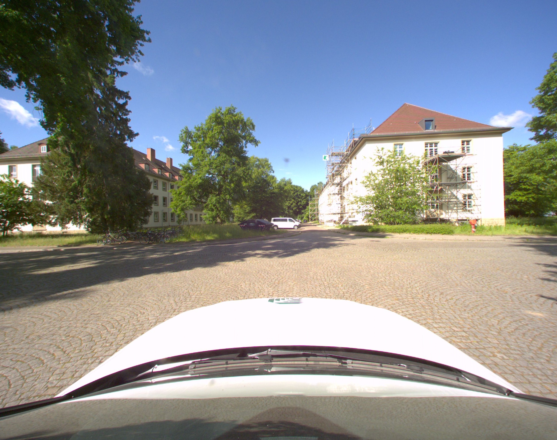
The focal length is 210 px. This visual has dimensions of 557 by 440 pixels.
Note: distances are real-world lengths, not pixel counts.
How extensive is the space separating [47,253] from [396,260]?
19446 mm

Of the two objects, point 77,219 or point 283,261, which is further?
point 77,219

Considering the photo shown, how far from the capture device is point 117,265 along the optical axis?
7.89 metres

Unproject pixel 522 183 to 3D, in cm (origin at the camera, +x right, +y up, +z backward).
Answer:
(3532, 518, -3064)

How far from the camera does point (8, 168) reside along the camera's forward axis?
1257 inches

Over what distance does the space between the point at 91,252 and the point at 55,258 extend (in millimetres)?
1797

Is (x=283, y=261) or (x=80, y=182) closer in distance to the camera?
(x=283, y=261)

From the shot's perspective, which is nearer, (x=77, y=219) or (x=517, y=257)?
(x=517, y=257)

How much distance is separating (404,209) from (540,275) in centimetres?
1954

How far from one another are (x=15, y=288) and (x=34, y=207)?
2422 cm

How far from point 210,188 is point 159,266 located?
3158 centimetres

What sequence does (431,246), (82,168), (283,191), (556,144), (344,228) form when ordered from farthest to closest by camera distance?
(283,191) > (344,228) > (82,168) > (556,144) > (431,246)

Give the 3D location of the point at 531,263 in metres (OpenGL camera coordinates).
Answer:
(7.62, -1.35, -6.37)

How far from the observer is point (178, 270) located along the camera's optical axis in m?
6.62

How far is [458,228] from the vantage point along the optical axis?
17.0 meters

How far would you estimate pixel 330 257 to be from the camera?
8.22m

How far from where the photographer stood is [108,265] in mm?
7880

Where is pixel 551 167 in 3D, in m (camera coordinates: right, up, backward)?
(23.85, 4.48, -18.49)

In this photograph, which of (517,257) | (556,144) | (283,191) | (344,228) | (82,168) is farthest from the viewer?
(283,191)

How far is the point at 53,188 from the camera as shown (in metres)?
19.7

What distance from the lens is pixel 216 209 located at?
41569 millimetres

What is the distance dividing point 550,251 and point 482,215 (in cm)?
2357

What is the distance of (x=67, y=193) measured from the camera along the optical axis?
20.0 m
